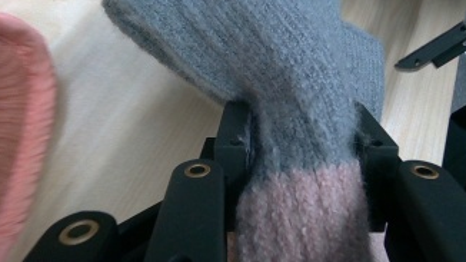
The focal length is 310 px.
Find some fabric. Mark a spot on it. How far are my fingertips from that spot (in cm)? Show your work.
Where the fingertips would meet: at (291, 122), depth ≈ 11.4 cm
Fabric: at (9, 83), depth ≈ 11.6 cm
Ahead = object depth - fingertip depth = 11.6 - 11.4 = 0.2 cm
Right of the fingertips ≈ -10.6 cm
Down from the fingertips ≈ -1.4 cm
Total distance = √(ahead² + right² + down²) = √(0.2² + (-10.6)² + (-1.4)²) = 10.7 cm
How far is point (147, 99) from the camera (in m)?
0.15
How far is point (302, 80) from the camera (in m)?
0.09
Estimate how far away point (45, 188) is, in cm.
12.7
